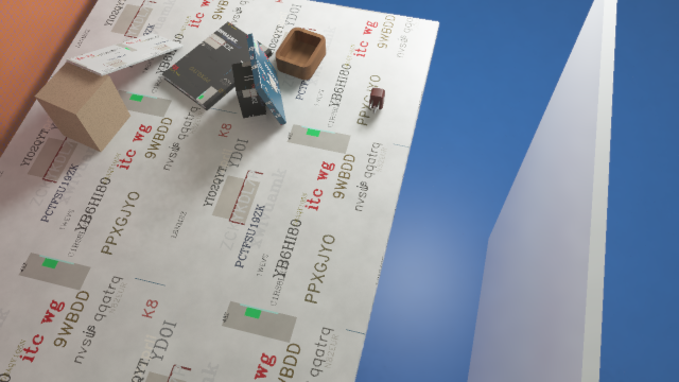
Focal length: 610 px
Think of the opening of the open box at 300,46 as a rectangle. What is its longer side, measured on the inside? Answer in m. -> 0.071 m
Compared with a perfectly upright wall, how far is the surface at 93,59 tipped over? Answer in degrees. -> 58°
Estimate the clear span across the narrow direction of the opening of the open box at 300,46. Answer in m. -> 0.057 m
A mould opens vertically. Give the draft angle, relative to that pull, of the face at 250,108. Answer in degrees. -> 0°
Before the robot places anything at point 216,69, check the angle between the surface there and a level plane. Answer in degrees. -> 0°
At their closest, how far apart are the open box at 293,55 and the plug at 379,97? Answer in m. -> 0.125 m
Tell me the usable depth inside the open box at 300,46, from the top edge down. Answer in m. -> 0.029 m
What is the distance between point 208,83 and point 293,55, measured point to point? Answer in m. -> 0.171 m
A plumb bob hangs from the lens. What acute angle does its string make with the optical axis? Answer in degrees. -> 30°
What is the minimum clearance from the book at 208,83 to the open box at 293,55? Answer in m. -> 0.022 m
